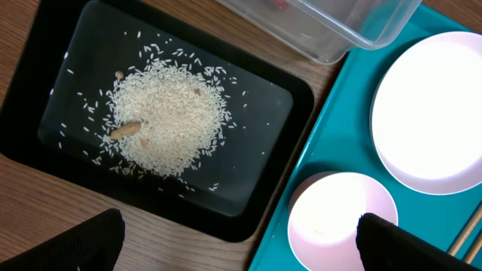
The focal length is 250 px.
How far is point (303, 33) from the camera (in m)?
0.27
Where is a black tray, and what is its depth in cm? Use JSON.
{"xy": [245, 165], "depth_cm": 28.9}
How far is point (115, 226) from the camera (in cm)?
8.9
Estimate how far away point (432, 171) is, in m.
0.30
